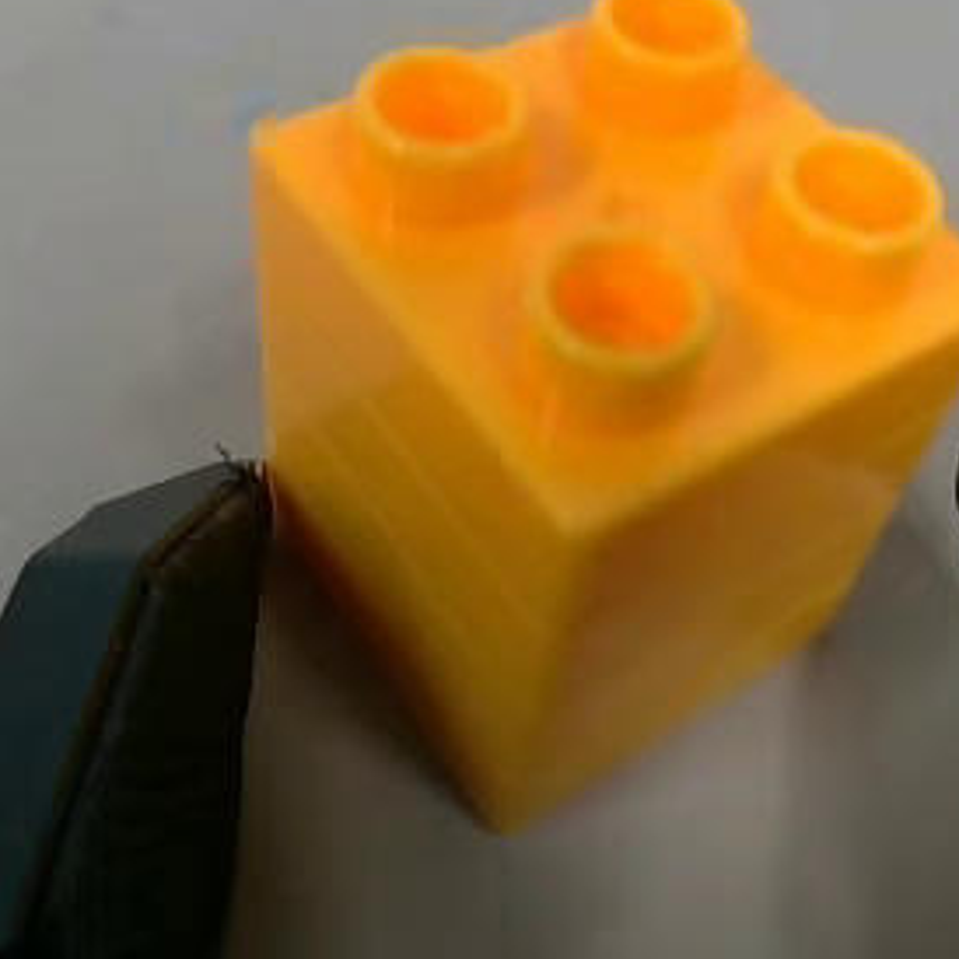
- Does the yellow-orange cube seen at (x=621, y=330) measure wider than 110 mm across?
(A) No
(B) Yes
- (A)
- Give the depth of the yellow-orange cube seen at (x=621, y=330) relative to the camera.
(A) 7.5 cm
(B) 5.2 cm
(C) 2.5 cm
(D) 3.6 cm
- (A)
